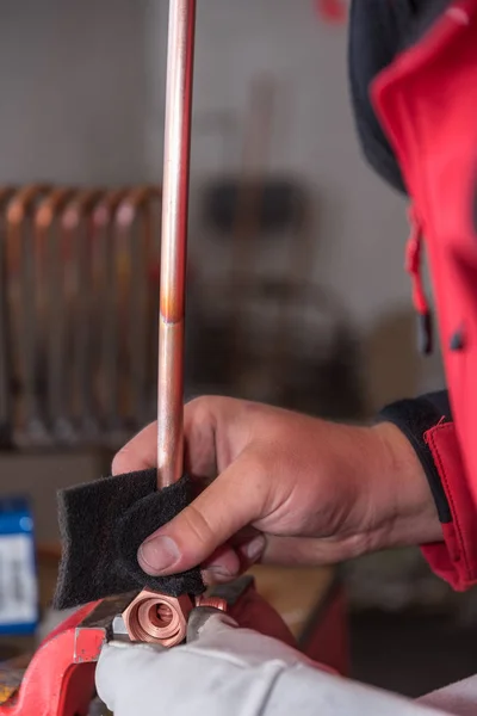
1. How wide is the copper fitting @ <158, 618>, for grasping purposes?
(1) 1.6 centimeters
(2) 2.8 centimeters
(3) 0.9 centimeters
(2)
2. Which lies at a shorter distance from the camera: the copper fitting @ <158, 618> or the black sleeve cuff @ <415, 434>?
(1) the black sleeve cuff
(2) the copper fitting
(2)
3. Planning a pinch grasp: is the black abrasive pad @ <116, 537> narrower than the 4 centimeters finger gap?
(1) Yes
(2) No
(2)
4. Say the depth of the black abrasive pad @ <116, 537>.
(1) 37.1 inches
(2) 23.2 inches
(2)
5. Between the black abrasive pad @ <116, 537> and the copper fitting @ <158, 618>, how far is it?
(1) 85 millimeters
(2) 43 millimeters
(2)
